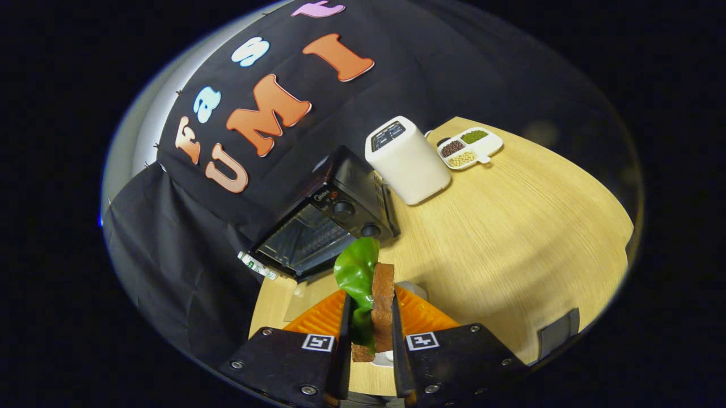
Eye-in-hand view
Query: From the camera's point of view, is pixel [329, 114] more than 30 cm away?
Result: yes
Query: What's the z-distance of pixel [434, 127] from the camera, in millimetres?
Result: Its depth is about 603 mm.
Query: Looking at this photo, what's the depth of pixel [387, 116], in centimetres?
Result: Maybe 58.6 cm.
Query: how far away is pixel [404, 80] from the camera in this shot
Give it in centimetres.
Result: 48.6 cm, roughly.
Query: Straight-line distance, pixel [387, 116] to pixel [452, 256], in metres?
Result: 0.576 m
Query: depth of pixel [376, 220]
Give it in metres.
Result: That's 0.314 m.
